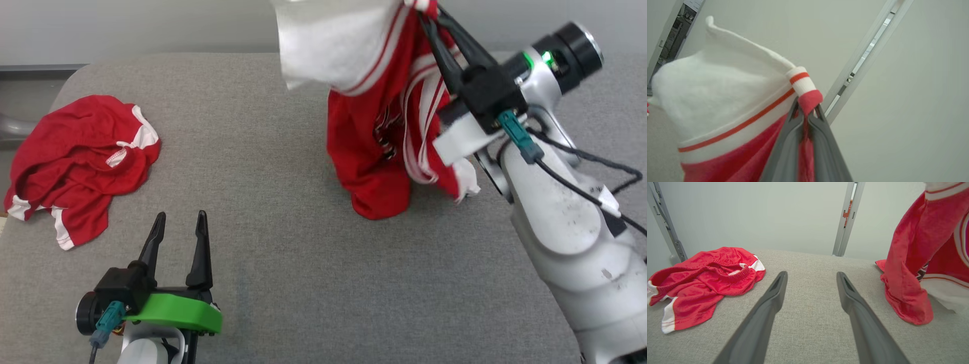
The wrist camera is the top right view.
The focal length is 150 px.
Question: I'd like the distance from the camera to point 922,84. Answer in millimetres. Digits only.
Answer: 552

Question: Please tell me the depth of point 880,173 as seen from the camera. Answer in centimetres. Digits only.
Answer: 56.6

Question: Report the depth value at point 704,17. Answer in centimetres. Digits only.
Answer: 83.7

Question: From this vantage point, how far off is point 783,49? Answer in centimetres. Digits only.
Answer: 69.6

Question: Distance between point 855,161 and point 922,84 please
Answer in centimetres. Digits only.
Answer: 38.2

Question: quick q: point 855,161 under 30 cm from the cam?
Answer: No

